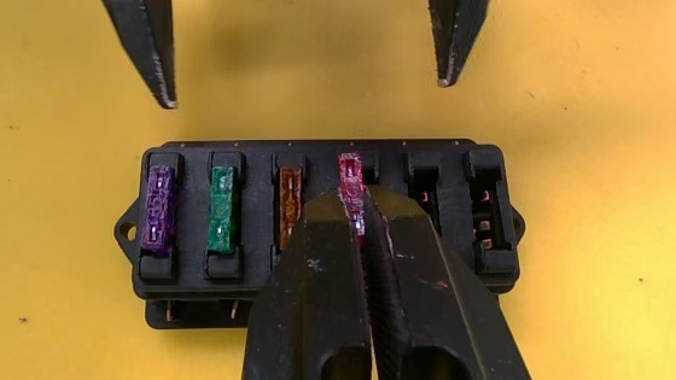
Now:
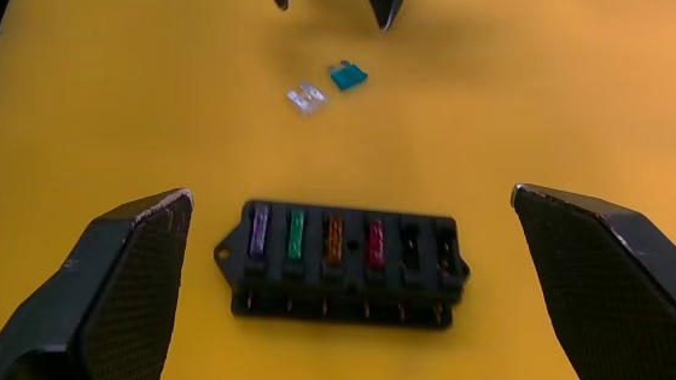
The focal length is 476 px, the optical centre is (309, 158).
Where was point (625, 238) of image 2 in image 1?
on the gripper
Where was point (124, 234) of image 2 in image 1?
on the gripper
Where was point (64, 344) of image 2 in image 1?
on the gripper
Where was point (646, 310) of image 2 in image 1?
on the gripper
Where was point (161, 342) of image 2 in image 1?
on the gripper
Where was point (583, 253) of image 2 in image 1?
on the gripper
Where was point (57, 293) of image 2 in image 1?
on the gripper
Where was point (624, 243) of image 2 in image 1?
on the gripper
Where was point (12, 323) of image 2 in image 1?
on the gripper
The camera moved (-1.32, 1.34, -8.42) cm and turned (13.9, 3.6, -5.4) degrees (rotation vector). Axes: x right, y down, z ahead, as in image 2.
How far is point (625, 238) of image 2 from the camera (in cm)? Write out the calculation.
In image 1: it moves with the camera, so can't triangulate
Estimated depth ≈ 7.0 cm
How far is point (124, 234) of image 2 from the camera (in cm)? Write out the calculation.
In image 1: it moves with the camera, so can't triangulate
Estimated depth ≈ 7.2 cm
